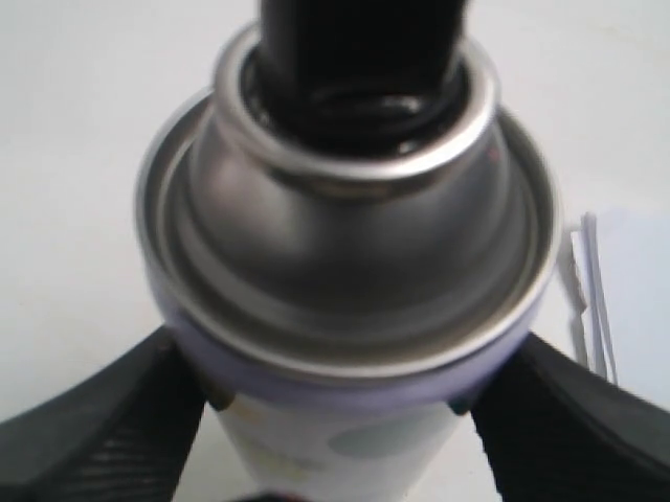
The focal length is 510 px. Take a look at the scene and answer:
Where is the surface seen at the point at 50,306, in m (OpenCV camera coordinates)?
(-0.142, 0.040, 0.261)

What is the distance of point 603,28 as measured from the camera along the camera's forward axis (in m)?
0.360

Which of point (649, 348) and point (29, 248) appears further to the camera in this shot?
point (29, 248)

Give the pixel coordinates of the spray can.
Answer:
(347, 263)

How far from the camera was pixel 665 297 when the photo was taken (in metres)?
0.247

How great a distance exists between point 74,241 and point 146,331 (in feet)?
0.234

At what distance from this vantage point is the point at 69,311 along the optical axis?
0.259m

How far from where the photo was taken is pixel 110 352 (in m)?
0.247

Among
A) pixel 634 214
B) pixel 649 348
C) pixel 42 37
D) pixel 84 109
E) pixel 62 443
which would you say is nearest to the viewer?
pixel 62 443

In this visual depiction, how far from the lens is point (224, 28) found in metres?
0.378

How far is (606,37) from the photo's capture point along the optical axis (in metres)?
0.355

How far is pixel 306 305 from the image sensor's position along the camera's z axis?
0.084m

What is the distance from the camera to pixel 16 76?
354 millimetres

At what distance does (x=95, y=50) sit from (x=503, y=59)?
0.927 ft

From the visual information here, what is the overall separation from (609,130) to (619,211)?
64mm

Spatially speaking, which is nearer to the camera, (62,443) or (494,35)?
(62,443)

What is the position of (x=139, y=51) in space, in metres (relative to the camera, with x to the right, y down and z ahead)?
(-0.136, -0.124, 0.366)

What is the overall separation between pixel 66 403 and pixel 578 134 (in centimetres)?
30.9
